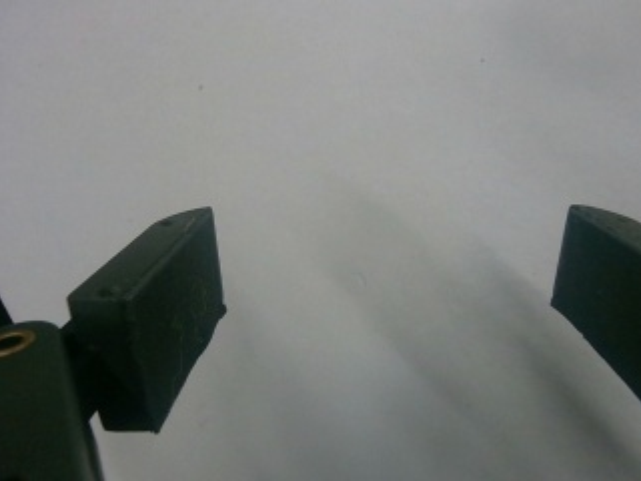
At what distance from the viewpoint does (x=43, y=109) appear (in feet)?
0.688

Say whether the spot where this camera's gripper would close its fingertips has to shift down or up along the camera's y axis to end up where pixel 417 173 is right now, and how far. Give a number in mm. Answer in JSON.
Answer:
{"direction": "up", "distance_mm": 30}

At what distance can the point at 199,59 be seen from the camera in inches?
7.42

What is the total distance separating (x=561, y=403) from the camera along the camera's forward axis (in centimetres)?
10.2

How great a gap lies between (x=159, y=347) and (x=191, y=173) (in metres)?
0.103

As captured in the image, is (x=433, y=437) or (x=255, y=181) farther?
(x=255, y=181)

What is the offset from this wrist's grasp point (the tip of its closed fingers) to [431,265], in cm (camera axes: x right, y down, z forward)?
(1.4, -0.1, 1.4)

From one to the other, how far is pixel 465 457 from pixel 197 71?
0.567 feet

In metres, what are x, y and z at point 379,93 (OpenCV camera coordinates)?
(0.021, -0.053, 0.154)

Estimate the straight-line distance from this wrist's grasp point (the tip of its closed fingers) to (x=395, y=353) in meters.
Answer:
0.025

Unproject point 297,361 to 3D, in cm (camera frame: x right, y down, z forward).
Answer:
(-0.7, 3.6, 12.8)

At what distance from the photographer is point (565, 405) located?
10.2cm

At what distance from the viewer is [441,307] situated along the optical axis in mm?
120

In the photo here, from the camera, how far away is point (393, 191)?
0.138 metres

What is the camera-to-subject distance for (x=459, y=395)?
110mm

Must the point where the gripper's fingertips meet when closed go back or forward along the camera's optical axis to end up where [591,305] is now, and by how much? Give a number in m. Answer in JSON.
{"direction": "back", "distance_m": 0.028}

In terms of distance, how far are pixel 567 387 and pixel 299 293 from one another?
78 millimetres

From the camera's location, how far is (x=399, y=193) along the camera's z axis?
0.137 meters

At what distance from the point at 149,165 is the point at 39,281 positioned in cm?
6.0

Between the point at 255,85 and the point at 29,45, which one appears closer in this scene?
the point at 255,85

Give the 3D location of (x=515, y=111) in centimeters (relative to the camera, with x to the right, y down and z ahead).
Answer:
(6.4, -4.2, 13.7)

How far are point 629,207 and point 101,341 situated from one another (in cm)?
13.3

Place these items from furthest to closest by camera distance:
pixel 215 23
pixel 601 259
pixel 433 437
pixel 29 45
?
pixel 29 45 > pixel 215 23 > pixel 433 437 > pixel 601 259

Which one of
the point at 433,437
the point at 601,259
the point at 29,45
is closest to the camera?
the point at 601,259

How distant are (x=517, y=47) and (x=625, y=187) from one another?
62mm

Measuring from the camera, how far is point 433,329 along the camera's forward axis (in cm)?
11.9

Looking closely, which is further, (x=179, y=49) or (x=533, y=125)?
(x=179, y=49)
